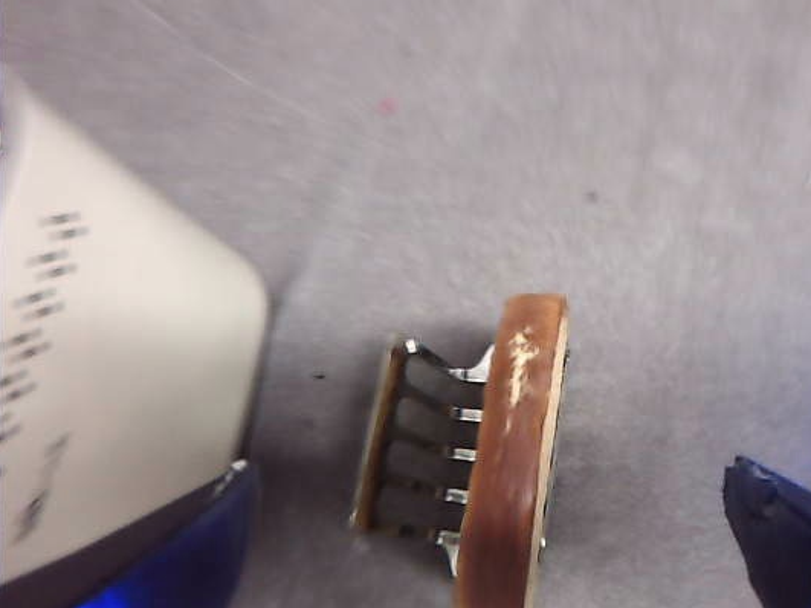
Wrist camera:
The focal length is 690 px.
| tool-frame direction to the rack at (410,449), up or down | down |
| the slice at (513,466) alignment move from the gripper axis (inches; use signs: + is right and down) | [0.2, 1.0] |
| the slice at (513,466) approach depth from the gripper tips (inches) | 1.9 |
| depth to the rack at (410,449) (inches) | 13.2 |
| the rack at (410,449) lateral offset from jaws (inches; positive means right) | -1.6 |
